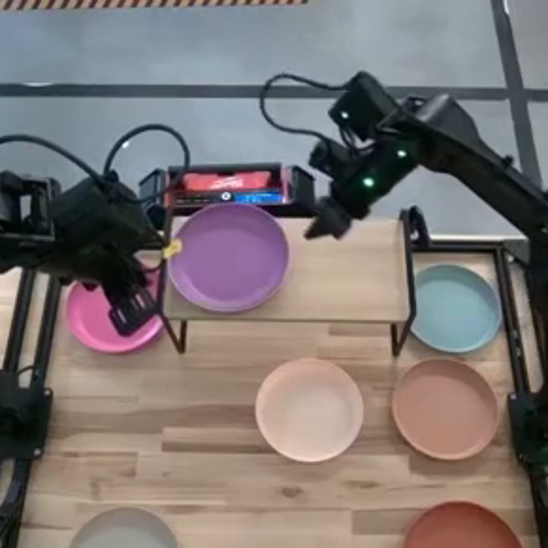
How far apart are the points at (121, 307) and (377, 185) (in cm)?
37.0
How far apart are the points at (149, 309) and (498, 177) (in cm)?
42.7
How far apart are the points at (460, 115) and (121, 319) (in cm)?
45.8
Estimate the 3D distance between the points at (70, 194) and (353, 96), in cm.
37.8
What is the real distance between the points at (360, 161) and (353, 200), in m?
0.054
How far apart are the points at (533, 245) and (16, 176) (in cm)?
57.6
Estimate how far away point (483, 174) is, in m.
0.692
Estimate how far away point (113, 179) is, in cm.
59.2
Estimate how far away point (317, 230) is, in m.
0.868
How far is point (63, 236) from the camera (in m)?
0.586
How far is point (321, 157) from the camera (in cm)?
78.6
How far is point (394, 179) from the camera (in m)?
0.787
